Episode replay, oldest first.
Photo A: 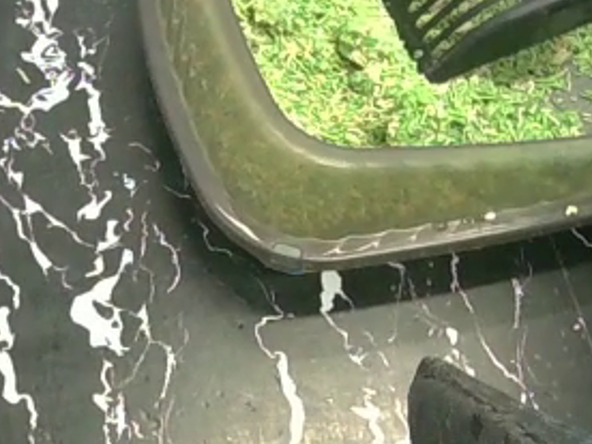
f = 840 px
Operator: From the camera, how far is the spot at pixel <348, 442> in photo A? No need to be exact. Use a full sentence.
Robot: The spot at pixel <348, 442> in photo A has a depth from the camera of 17 inches.
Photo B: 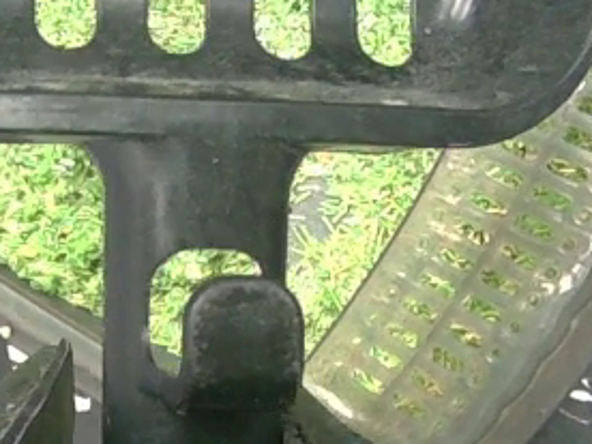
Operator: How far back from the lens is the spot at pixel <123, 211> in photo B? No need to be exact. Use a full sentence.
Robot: In camera coordinates, the spot at pixel <123, 211> in photo B has a depth of 4 inches.
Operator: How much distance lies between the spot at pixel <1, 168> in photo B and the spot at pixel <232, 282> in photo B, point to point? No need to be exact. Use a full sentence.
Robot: The spot at pixel <232, 282> in photo B lies at a distance from the spot at pixel <1, 168> in photo B of about 11 inches.
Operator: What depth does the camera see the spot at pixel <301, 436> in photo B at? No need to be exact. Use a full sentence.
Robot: The camera is separated from the spot at pixel <301, 436> in photo B by 4 inches.
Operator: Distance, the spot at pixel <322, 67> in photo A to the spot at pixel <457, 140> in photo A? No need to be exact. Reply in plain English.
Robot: Straight-line distance, the spot at pixel <322, 67> in photo A to the spot at pixel <457, 140> in photo A: 3 inches.
